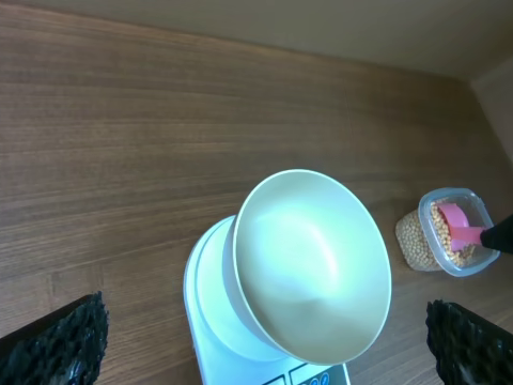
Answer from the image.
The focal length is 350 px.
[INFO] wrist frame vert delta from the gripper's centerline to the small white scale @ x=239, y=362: Down 0.198 m.
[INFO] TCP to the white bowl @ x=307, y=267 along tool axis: 0.219 m.
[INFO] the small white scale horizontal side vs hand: Left.
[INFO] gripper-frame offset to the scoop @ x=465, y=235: Right 0.243 m, down 0.170 m and forward 0.301 m.
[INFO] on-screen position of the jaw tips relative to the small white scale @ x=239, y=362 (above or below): Above.
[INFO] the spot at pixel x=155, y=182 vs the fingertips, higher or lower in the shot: Higher.
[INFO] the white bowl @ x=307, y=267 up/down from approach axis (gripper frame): Down 0.156 m.
